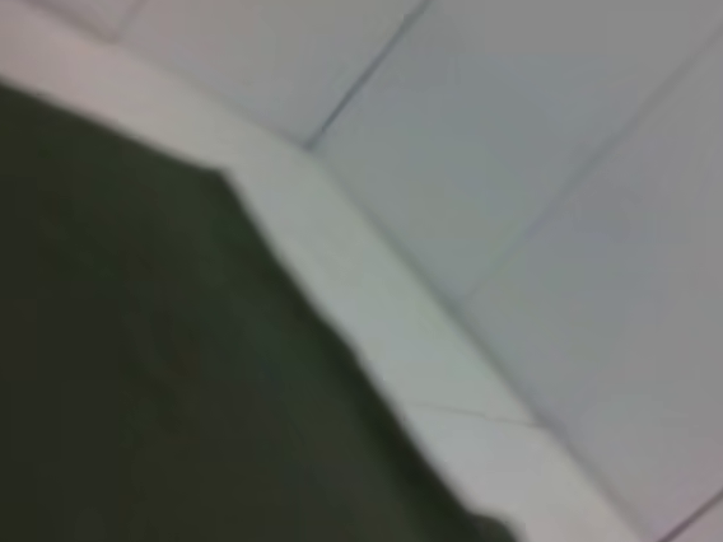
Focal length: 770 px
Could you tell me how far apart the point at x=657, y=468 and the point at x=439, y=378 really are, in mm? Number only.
262

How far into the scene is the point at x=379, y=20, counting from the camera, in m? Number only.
1.056

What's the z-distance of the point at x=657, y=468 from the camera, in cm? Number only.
82.6

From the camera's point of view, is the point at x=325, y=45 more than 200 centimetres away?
No

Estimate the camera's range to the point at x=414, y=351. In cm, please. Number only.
77.9

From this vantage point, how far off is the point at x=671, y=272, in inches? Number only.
33.6

